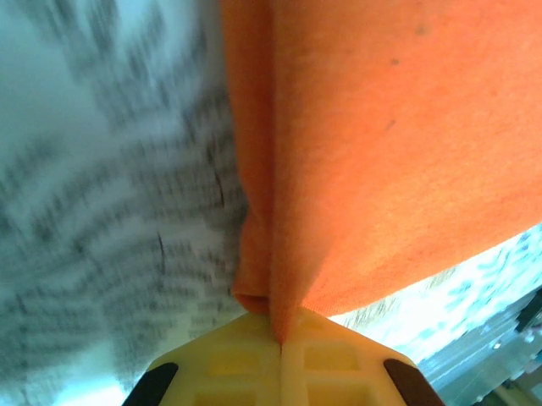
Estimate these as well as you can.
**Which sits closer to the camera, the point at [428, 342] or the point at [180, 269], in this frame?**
The point at [180, 269]

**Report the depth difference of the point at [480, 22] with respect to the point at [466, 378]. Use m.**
About -0.331 meters

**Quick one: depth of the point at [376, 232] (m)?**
About 0.093 meters

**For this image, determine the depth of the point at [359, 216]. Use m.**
About 0.085 meters

